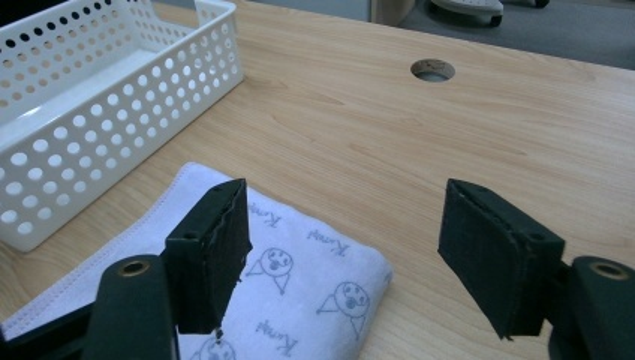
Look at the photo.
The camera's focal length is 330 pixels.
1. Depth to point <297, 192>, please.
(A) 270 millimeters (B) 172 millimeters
(A)
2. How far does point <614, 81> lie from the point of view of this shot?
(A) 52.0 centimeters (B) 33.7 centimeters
(B)
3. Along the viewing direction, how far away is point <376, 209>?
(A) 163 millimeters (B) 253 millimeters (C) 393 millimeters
(B)
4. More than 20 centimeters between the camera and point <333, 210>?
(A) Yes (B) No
(A)
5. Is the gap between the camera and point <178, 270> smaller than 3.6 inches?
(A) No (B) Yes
(B)
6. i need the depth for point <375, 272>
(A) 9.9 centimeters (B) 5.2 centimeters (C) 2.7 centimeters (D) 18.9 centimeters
(D)
